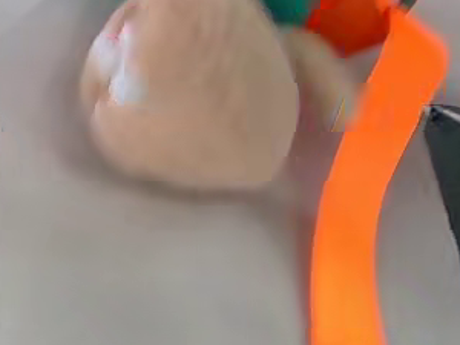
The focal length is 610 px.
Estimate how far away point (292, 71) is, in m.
0.198
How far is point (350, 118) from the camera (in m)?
0.213
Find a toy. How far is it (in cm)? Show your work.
Location: (193, 75)
Endpoints: (109, 18), (286, 158)
Apparent size = sqrt((286 - 109)^2 + (158 - 18)^2) = 226 px
True size: about 7.5 cm
Depth = focal length * true size / apparent size = 610 * 7.5 / 226 = 20.2 cm
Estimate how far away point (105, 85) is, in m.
0.198
